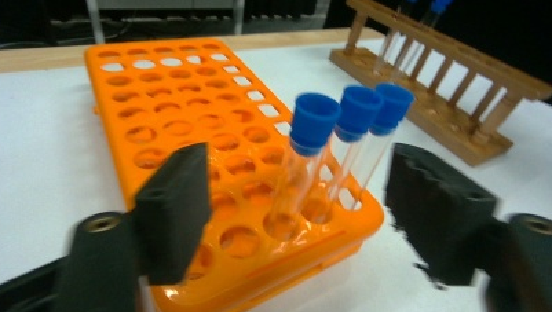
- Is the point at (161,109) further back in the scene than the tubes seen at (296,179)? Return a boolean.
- True
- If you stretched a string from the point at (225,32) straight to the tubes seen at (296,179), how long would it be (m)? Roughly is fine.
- About 2.16 m
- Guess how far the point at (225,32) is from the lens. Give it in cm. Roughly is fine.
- About 206 cm
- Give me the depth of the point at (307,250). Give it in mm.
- About 142 mm
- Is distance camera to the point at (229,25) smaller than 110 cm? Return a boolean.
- False
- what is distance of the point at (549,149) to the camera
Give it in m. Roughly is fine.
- About 0.35 m
